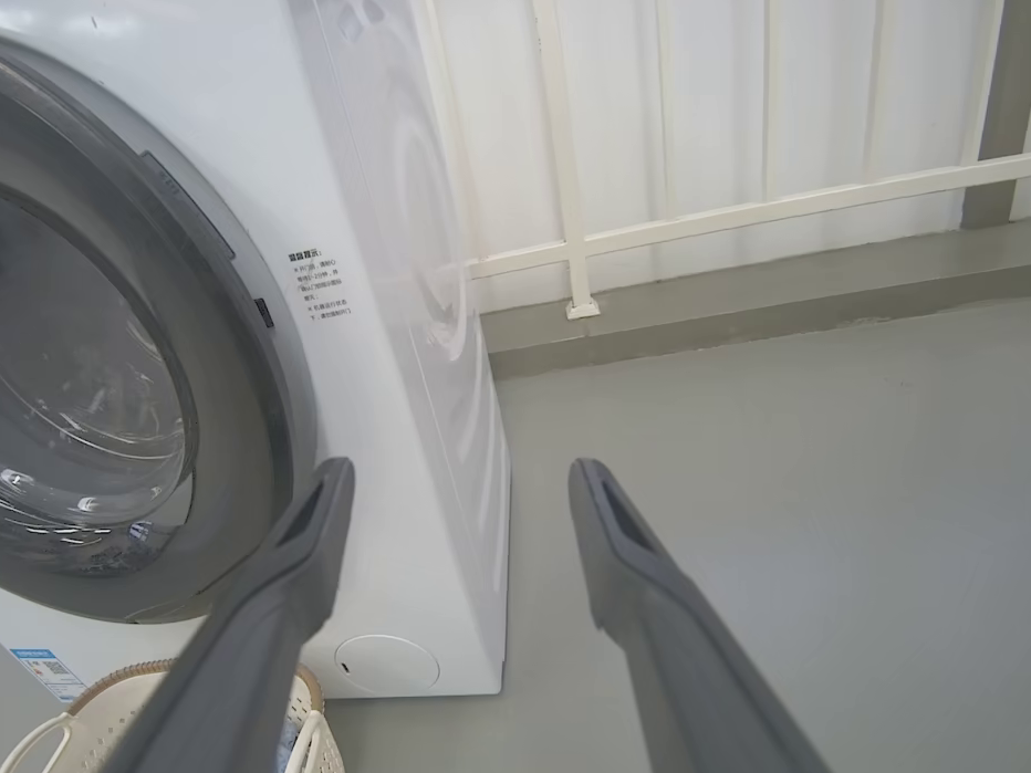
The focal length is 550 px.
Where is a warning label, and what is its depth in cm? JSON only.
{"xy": [314, 269], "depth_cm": 32.4}
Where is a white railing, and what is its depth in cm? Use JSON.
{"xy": [574, 244], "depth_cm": 102.7}
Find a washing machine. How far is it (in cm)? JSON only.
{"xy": [83, 125], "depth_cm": 26.3}
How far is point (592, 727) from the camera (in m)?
0.487
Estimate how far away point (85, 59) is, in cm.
27.7
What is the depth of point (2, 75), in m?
0.260
